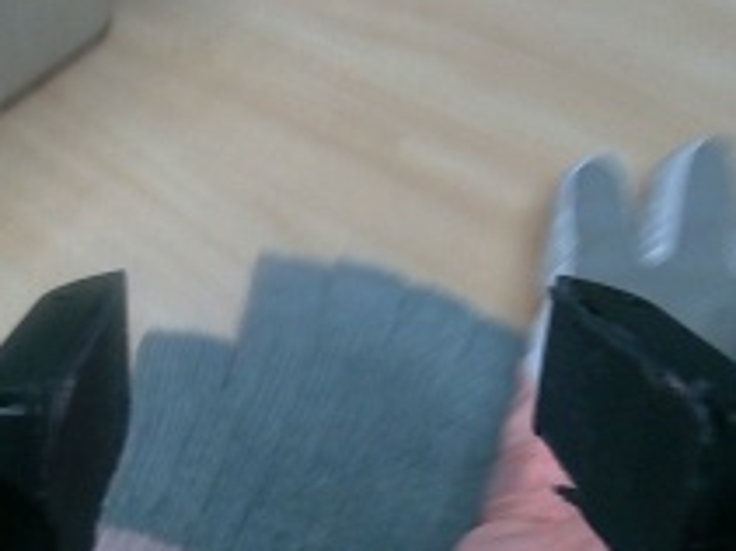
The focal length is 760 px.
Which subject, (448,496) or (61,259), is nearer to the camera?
(448,496)

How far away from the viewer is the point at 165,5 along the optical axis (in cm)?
34.3

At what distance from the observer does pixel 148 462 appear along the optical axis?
0.629 feet

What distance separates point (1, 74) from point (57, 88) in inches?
1.00

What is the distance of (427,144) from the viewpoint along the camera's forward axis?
11.66 inches

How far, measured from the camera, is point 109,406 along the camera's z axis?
87 millimetres

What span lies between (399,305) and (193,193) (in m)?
0.090

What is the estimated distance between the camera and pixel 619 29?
35.4 cm

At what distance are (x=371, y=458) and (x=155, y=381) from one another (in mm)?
65

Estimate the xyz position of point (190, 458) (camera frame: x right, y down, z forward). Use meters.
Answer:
(-0.047, 0.048, 0.193)

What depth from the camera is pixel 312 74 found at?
319 millimetres

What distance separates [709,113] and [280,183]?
0.571ft

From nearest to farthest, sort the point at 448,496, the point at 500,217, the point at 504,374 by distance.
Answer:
the point at 448,496 < the point at 504,374 < the point at 500,217

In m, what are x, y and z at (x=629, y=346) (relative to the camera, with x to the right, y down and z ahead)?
(0.028, 0.008, 0.087)

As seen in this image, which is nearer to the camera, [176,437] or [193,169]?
[176,437]

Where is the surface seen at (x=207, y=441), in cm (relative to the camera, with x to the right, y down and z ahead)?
(-4.3, 4.4, 19.7)

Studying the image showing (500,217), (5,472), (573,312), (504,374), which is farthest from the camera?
(500,217)

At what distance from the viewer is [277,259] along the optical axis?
0.252 m

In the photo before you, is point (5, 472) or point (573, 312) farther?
point (573, 312)

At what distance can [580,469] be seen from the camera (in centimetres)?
9.5

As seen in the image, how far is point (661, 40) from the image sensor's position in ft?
1.151

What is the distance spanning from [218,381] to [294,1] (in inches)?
8.27
